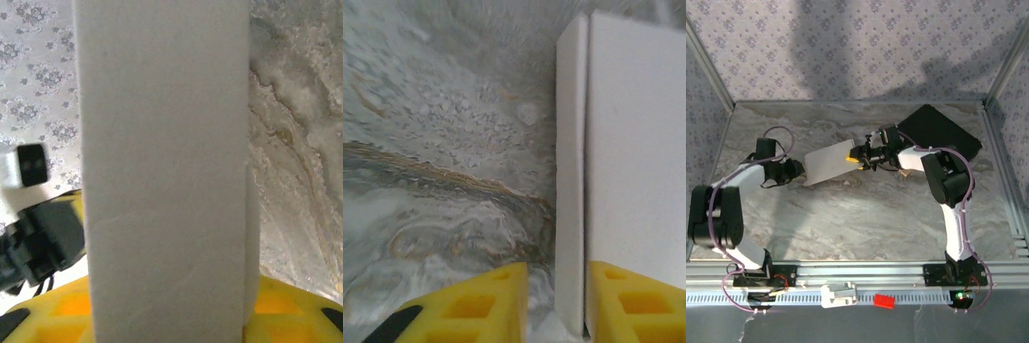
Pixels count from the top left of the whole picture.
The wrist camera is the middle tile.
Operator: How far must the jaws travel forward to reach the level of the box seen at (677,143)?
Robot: The box seen at (677,143) is 5.7 cm ahead.
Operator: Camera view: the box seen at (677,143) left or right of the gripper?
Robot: Pretty sure it's right.
